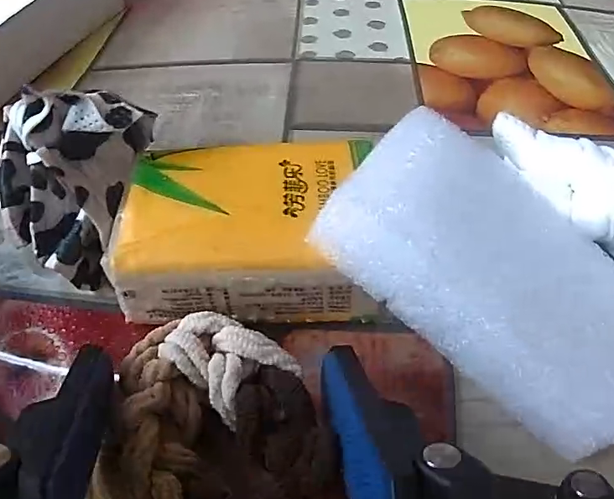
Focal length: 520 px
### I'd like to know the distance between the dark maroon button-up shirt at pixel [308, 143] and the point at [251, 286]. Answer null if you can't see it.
null

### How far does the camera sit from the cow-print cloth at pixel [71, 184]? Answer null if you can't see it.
14 cm

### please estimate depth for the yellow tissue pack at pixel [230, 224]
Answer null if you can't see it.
13 cm

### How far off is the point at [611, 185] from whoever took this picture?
13 cm

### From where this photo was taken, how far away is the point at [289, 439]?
11 cm

